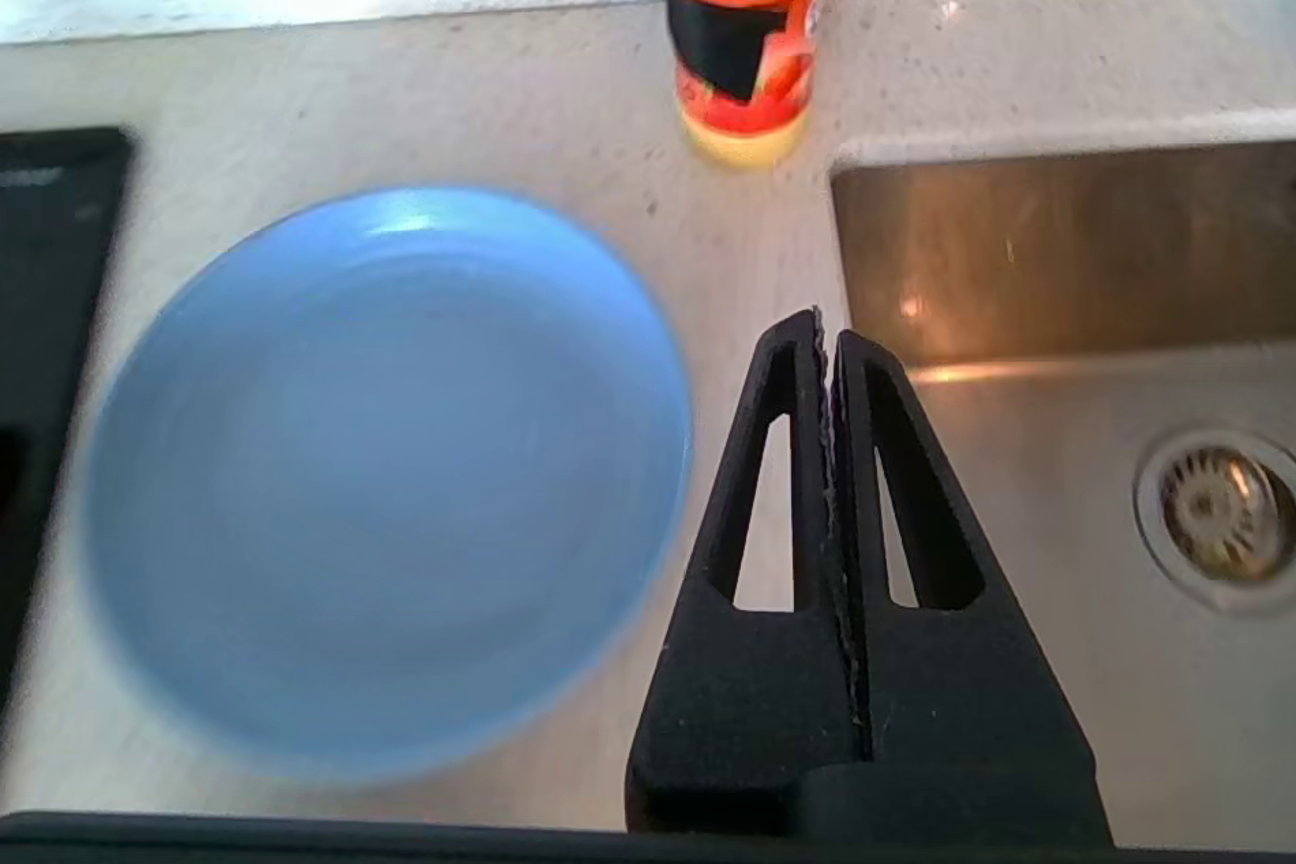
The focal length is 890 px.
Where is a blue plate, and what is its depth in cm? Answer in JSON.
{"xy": [386, 456], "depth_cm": 31.4}
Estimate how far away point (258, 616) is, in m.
0.279
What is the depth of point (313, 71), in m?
0.394
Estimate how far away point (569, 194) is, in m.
0.367
